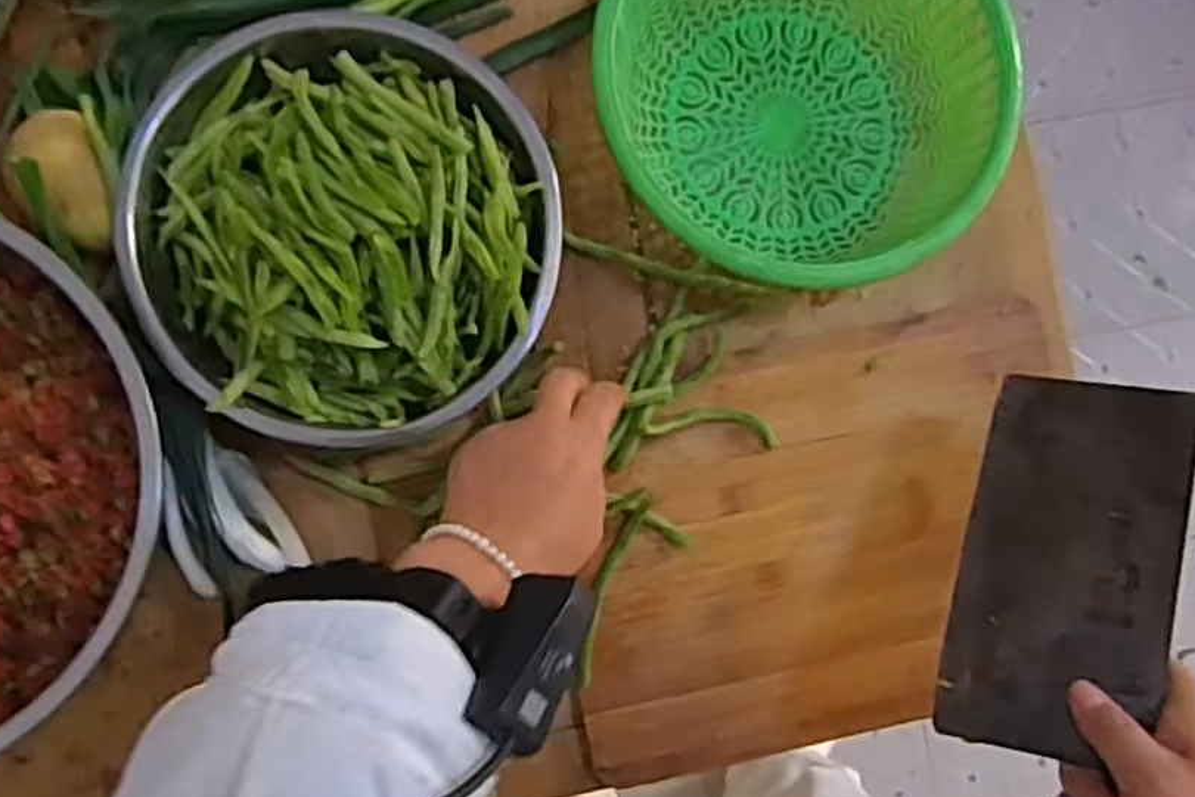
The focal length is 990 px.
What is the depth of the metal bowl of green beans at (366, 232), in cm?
52.7
